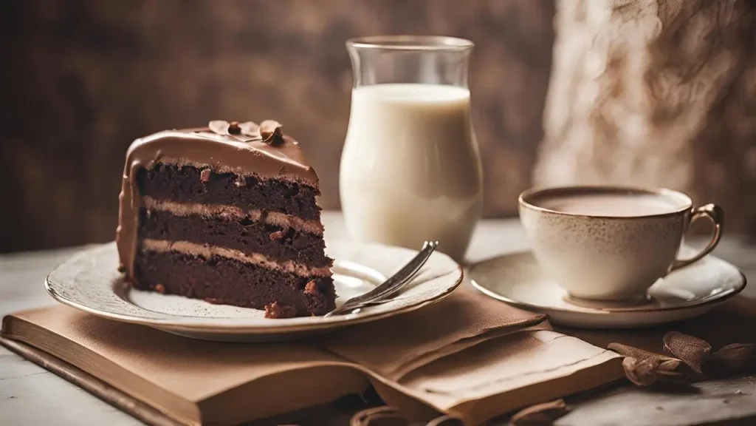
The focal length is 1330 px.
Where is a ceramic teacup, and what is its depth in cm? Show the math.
Location: (610, 237)
Edges: (528, 237), (720, 235)
Span in pixels = sqrt((720 - 528)^2 + (237 - 235)^2) = 192 px
Real span ≈ 9.7 cm
Distance = focal length * real span / span in pixels = 1330 * 9.7 / 192 = 67.2 cm
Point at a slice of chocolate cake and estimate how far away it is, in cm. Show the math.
Location: (226, 219)
Edges: (125, 168), (331, 274)
Span in pixels = sqrt((331 - 125)^2 + (274 - 168)^2) = 232 px
Real span ≈ 12.3 cm
Distance = focal length * real span / span in pixels = 1330 * 12.3 / 232 = 70.5 cm
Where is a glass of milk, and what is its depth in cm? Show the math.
Location: (410, 143)
Edges: (406, 35), (415, 248)
Span in pixels = sqrt((415 - 406)^2 + (248 - 35)^2) = 213 px
Real span ≈ 12.3 cm
Distance = focal length * real span / span in pixels = 1330 * 12.3 / 213 = 76.8 cm
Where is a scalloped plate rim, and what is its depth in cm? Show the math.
Location: (238, 322)
Edges: (57, 301), (455, 289)
Span in pixels = sqrt((455 - 57)^2 + (301 - 289)^2) = 398 px
Real span ≈ 17.5 cm
Distance = focal length * real span / span in pixels = 1330 * 17.5 / 398 = 58.5 cm
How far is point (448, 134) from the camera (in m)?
0.77
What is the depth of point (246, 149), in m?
0.69
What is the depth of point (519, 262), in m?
0.74
